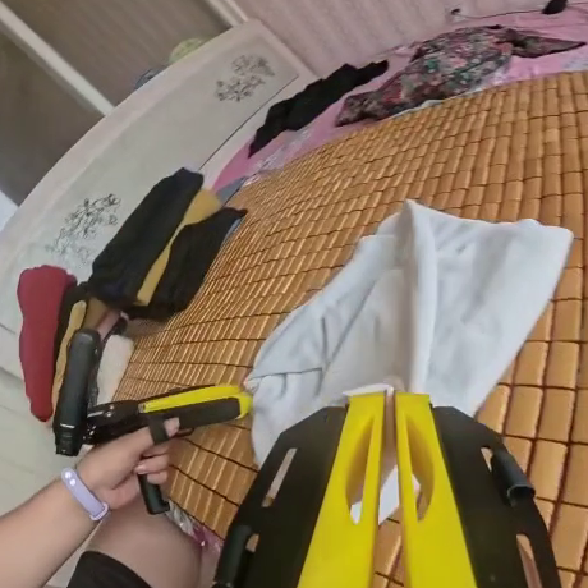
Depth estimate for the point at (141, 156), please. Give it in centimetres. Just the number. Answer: 137.2
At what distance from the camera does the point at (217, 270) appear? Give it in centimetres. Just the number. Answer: 84.1
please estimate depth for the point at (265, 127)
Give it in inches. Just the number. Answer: 60.8
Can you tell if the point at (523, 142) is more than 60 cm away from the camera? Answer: no
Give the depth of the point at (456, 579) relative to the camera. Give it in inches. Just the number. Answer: 1.8
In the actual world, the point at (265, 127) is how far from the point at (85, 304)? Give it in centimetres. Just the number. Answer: 107.3
